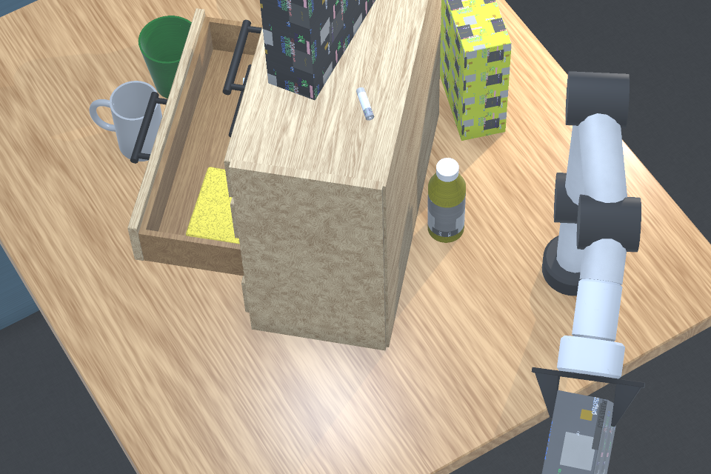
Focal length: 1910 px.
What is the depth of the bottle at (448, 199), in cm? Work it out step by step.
Real size ≈ 4.9 cm
Edge pixels: (428, 199), (464, 200)
Size in pixels = √((464 - 428)² + (200 - 199)²) = 36 px
Distance from the camera = focal length · real size / size in pixels = 1910 · 4.9 / 36 = 260.0 cm
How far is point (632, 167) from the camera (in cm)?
270.0
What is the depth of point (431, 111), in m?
2.639
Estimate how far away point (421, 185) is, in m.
2.652
